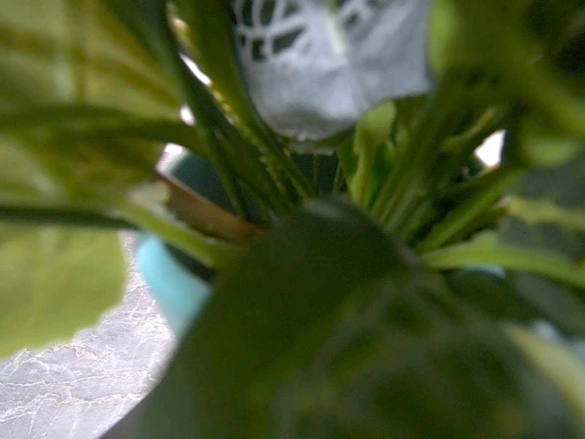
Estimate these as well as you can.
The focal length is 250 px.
The spot at pixel [142, 338] nearer to the lens than the spot at pixel [108, 402]?
(1) Yes
(2) No
Answer: 2
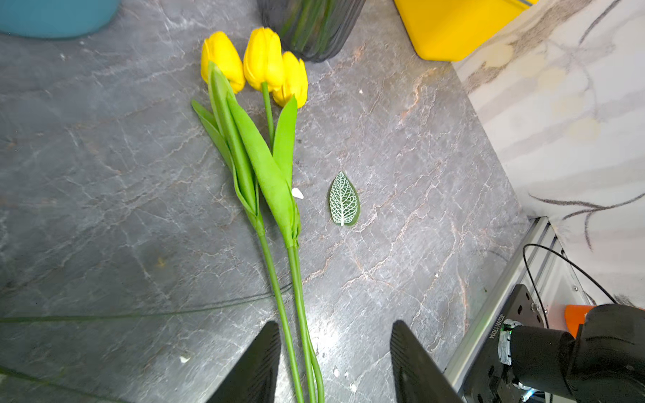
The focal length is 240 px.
The spot at pixel [466, 243] nearer to the lens than the spot at pixel [177, 138]?
(1) No
(2) Yes
Answer: 1
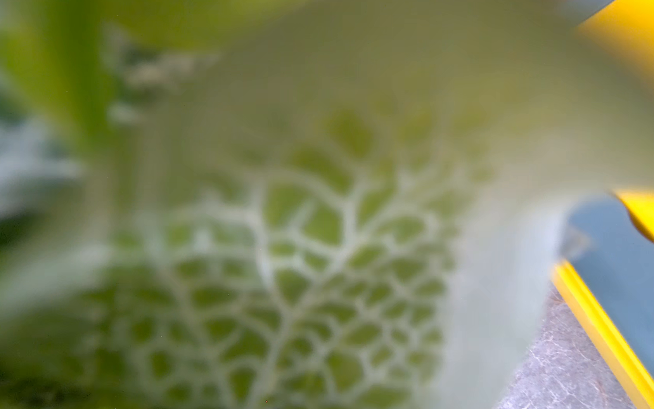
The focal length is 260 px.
The spot at pixel [232, 394] nearer to the lens than the spot at pixel [560, 365]?
(1) No
(2) Yes
Answer: 2
